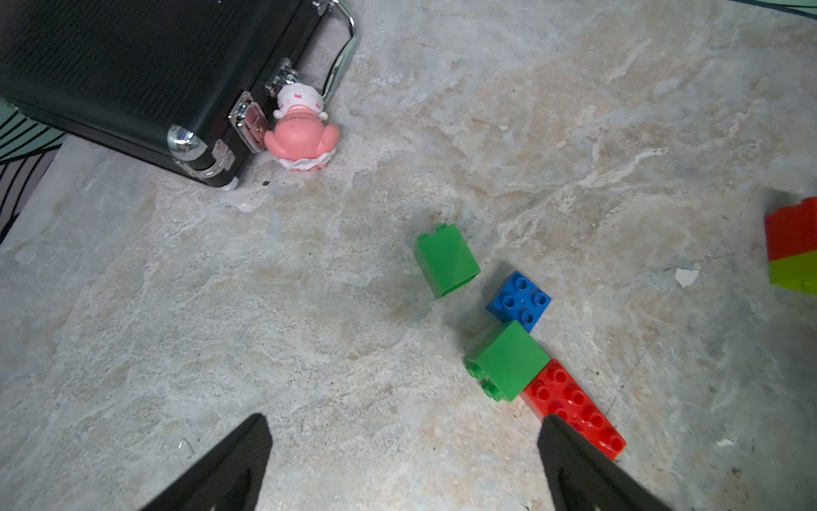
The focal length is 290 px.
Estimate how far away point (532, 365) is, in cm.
18.6
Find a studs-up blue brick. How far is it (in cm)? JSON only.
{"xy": [520, 302], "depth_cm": 20.7}
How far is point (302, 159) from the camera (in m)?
0.229
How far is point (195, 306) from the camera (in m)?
0.221
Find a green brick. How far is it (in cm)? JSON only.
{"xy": [447, 261], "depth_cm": 20.2}
